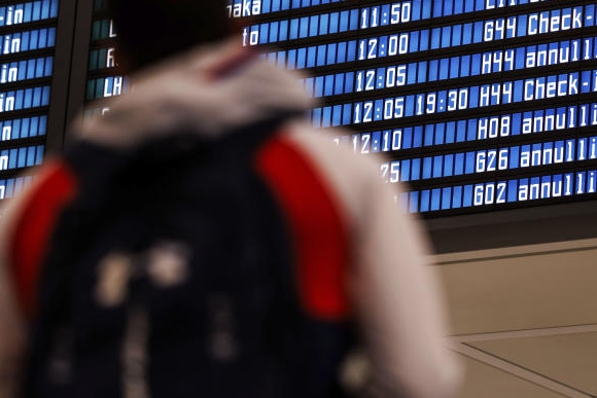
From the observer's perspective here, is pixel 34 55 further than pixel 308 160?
Yes

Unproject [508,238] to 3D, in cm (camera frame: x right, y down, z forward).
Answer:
(51, 9, 730)

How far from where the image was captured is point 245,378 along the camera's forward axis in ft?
8.37

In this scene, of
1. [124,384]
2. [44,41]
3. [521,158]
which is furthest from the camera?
[44,41]

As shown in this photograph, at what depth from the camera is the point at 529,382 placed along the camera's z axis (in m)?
9.66

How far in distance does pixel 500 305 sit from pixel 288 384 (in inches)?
234

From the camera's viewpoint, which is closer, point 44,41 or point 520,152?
point 520,152

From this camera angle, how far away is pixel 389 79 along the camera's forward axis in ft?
25.1

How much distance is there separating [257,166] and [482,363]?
6.68 m

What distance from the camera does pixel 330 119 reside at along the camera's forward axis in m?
7.76

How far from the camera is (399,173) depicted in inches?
297

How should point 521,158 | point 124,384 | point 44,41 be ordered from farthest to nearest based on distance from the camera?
point 44,41
point 521,158
point 124,384

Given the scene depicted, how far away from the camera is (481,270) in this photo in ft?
25.8

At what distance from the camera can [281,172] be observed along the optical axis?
2.75m

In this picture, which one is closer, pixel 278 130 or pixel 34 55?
pixel 278 130

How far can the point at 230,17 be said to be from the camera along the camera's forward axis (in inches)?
118

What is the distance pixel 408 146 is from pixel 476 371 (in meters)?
2.12

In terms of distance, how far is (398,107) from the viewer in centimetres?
760

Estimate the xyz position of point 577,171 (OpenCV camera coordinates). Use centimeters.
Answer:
(65, -6, 706)

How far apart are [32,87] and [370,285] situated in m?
6.02

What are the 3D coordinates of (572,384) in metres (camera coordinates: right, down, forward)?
(0.87, 0.59, 9.64)

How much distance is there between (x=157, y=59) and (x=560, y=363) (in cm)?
647

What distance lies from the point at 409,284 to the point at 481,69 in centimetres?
475
